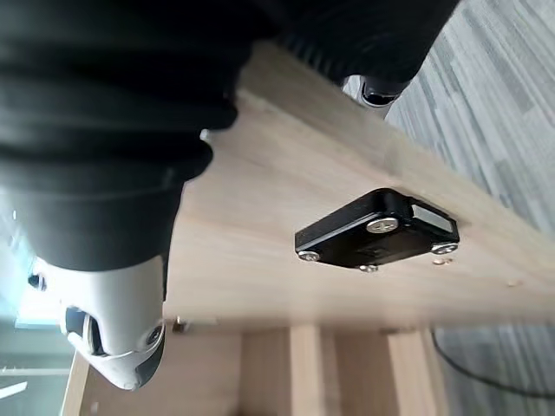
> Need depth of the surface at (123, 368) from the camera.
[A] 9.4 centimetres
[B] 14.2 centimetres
A
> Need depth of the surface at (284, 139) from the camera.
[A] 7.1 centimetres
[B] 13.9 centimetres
A
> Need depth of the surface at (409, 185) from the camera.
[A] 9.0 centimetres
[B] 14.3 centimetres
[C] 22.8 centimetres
A
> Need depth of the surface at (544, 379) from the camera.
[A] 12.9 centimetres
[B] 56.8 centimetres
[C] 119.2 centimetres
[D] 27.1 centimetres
B
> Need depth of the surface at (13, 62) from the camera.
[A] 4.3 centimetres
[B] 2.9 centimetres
A
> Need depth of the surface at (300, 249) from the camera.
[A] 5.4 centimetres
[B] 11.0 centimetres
B
